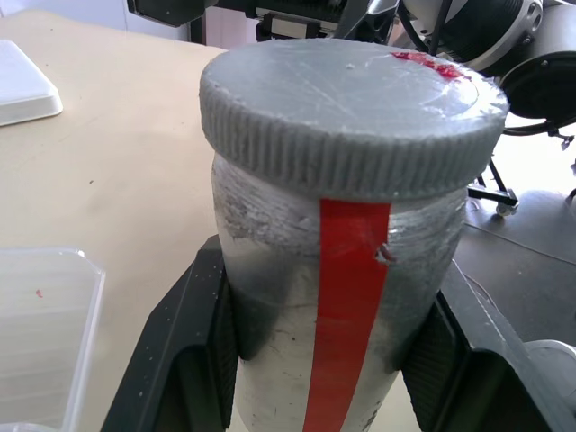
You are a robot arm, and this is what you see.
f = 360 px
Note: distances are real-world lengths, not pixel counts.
what is distance between point (x=415, y=66) and point (x=182, y=131)
=> Roughly 34.4 cm
Point (x=269, y=312) closer than 10 cm to the lens?
=> Yes
Let me know the depth of point (x=13, y=142).
=> Roughly 33.0 cm
Given point (x=535, y=33) and point (x=415, y=66), return the one closer to the camera.
=> Point (x=415, y=66)
distance from point (x=391, y=363) to point (x=269, y=312)?
=> Roughly 2.8 cm
For point (x=182, y=131) and point (x=91, y=194), which is farther from the camera?
=> Point (x=182, y=131)
camera to point (x=391, y=363) distance pls
=> Roughly 7.0 cm
